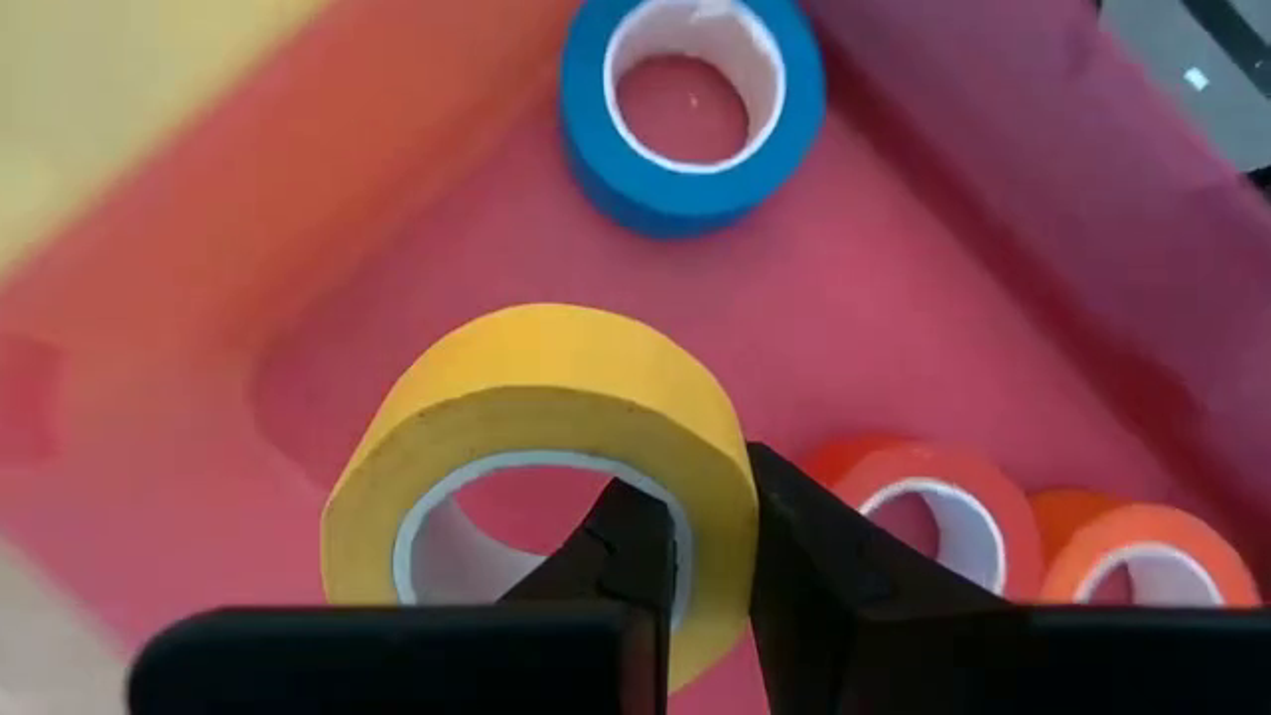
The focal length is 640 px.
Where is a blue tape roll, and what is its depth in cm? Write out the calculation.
Location: (672, 199)
Edges: (563, 119), (821, 119)
Span in pixels = 821 - 563 = 258 px
Physical span: about 6.4 cm
Depth = focal length * physical span / span in pixels = 640 * 6.4 / 258 = 15.9 cm
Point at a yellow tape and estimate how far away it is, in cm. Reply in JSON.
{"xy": [553, 386], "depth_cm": 7.5}
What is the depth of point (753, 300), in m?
0.174
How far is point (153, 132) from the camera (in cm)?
16.4
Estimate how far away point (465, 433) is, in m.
0.077
